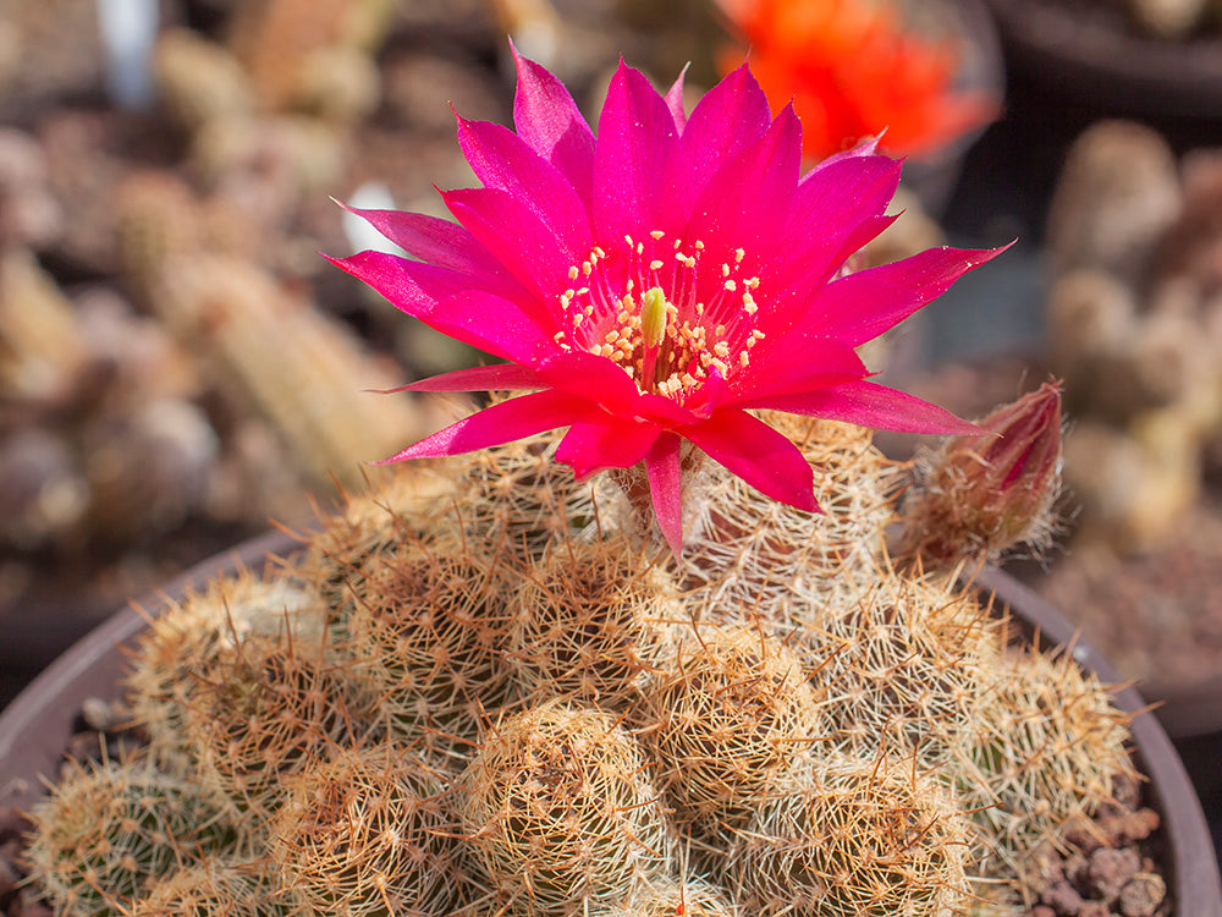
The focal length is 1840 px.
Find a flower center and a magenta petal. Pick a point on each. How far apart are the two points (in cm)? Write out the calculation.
Flower center: pixel (661, 313), depth ≈ 16.8 cm
Magenta petal: pixel (869, 408), depth ≈ 15.7 cm
Offset across the image ≈ 2.0 cm
Depth offset = 16.8 - 15.7 = 1.1 cm
Total distance = √(offset across the image² + depth offset²) = √(2.0² + 1.1²) = 2.3 cm
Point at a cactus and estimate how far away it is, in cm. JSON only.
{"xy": [1038, 756], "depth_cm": 18.5}
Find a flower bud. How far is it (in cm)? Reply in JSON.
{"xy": [990, 486], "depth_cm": 18.4}
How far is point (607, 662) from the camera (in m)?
0.171
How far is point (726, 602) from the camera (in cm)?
17.9
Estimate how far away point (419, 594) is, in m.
0.176
